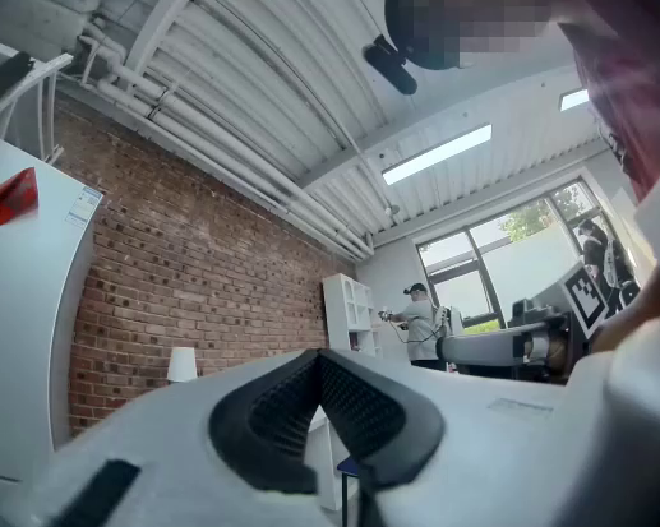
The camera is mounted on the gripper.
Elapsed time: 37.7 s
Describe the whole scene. A wide-angle view shows a bright room with a brick wall, a white ribbed ceiling with pipes, and large windows. A person in a cap stands near a white shelf unit, and others are partly visible at the right. Dark gripper jaws are in the foreground, with a large pale cabinet or appliance at the left.
Are the camera and the surface at 298,324 more than 2 feet apart? yes
I'm trying to figure out how much farther back the surface at 387,186 is than the surface at 225,218. Any idea? Tell me briefly. Something like 3.1 feet.
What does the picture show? It shows a gripper's view of an indoor workspace with a brick wall, white furniture, windows and several people.
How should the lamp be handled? Gently, keeping it upright.
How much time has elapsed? 37.7 s
The surface at 396,262 is how far from the brick wall near 192,277? Tell me briefly. About 9.5 feet apart.
How far into the scene is the brick wall near 192,277, counting from the camera? Tell me briefly. Maybe 3.6 feet.
